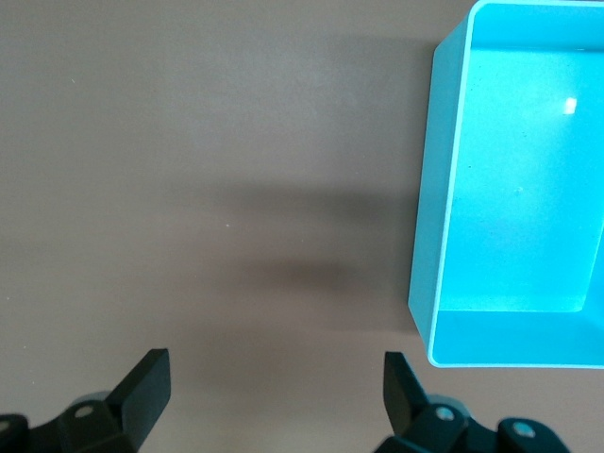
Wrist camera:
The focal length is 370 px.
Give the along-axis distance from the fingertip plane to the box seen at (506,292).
Something like 0.271 m.
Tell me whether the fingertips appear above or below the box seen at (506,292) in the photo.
The fingertips appear below the box seen at (506,292) in the photo.
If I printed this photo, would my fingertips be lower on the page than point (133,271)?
Yes.
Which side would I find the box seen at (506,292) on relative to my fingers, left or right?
right
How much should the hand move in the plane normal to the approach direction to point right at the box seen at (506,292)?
Shift 0.259 m to the right and 0.050 m down.
